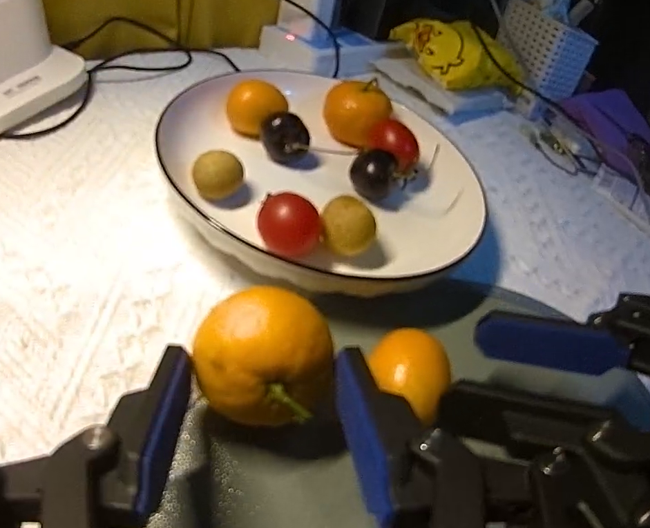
Which is the more faraway one, the yellow bag at pixel (457,52) or the larger orange at pixel (261,354)?
yellow bag
Along the viewing direction, how far away is the point at (226,428)? Measure in cm.
13.0
I'd like to know the distance between the yellow bag at pixel (457,52) and the larger orange at pixel (261,354). Measure in cm.
33.5
Please tell me the depth of the point at (74,190) as seen from the camera. Measure in cm.
18.2
What is the depth value of the point at (349,7)? Measure in cm.
36.0
distance camera the point at (529,357)
Measure in cm.
14.3
What's the range from the camera to the point at (307,20)? Measure in cm.
31.6
distance camera the point at (373,178)
Measure in cm.
21.3
